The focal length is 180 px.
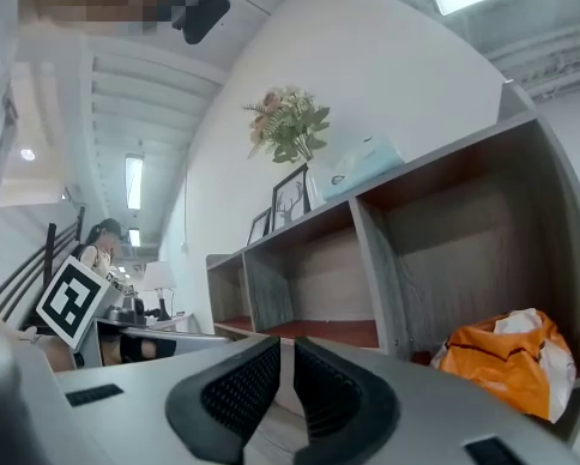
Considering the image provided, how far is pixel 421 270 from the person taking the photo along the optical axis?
275 mm

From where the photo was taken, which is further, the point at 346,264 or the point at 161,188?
the point at 161,188

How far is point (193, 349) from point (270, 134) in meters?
0.399

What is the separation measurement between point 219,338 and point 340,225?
0.304 metres

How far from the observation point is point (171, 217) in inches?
92.77

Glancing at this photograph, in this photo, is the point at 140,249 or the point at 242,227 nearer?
the point at 242,227

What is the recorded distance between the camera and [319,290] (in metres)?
0.436

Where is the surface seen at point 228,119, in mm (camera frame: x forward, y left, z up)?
(1046, 392, 734)

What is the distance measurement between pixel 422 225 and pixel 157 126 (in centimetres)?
247.0

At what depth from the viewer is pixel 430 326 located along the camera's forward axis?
0.247 meters

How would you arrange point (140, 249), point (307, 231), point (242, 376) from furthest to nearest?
point (140, 249), point (307, 231), point (242, 376)

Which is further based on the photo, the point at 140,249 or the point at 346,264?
the point at 140,249

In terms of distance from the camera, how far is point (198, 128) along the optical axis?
174.2 centimetres

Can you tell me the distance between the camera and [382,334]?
19.2cm

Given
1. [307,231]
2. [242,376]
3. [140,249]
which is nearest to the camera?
[242,376]

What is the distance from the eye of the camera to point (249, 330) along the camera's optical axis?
43.1cm

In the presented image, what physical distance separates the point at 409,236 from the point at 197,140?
2.059m

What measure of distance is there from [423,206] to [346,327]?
27.0 centimetres

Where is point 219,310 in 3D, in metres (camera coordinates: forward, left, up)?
(0.645, 0.278, -0.306)

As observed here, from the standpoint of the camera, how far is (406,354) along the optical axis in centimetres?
23.0

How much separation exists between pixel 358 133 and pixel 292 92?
174 millimetres

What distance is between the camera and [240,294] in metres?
0.722

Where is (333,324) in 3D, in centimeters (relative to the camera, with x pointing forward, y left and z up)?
(37.0, -9.9, -20.5)
